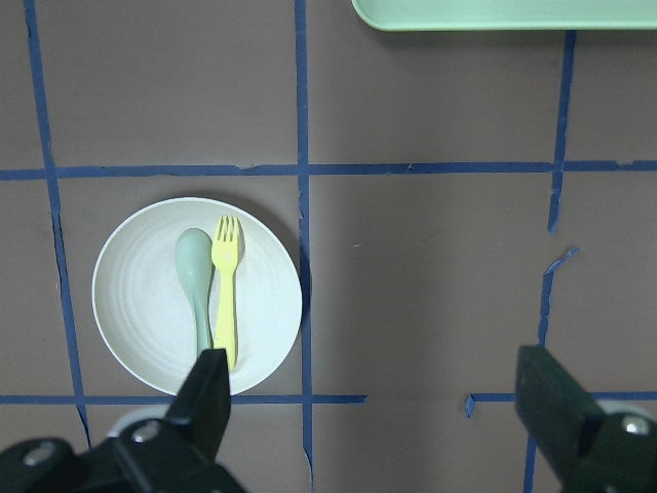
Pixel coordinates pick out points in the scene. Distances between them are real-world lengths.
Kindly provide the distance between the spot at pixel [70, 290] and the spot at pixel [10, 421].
Approximately 16.7 centimetres.
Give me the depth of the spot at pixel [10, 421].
Approximately 50.6 centimetres.
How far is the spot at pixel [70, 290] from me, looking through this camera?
Approximately 47.6 centimetres.
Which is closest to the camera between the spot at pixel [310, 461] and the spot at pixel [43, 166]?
The spot at pixel [43, 166].
